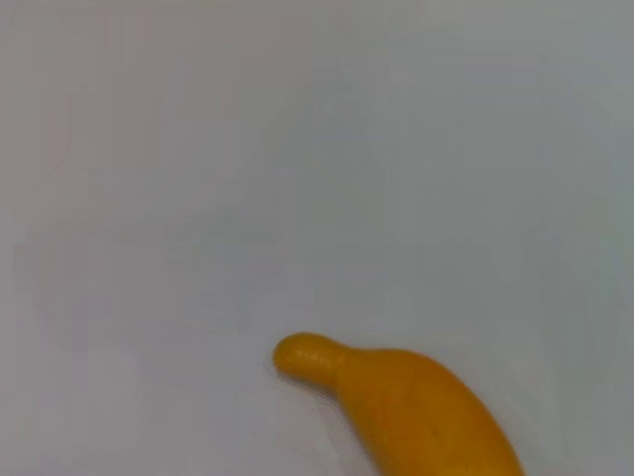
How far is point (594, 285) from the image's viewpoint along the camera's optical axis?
32.3 cm

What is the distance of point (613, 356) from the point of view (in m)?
0.312

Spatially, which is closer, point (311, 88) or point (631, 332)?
point (631, 332)

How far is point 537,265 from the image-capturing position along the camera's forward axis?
32.6cm

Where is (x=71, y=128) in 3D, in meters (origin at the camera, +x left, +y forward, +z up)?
(0.120, 0.350, 0.054)

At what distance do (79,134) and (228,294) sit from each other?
11.2 centimetres

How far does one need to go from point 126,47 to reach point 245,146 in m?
0.089

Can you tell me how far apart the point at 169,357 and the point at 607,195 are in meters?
0.216

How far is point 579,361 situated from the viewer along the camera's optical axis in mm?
311

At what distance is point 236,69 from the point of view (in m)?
0.367

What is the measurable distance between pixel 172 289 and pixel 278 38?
0.483ft

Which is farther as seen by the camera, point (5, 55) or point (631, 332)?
point (5, 55)

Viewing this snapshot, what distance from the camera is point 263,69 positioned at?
36.6cm

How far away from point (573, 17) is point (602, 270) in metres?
0.143

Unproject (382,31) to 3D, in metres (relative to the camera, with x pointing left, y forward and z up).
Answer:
(-0.035, 0.376, 0.110)

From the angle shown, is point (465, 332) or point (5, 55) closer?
point (465, 332)

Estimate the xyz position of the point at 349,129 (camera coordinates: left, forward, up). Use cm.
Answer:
(-1.6, 35.1, 5.4)

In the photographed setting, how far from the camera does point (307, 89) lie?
1.183 feet

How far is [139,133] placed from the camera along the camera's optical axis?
35.0 cm

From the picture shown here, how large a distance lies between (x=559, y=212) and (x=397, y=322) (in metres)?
0.095

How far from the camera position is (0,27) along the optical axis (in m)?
0.379
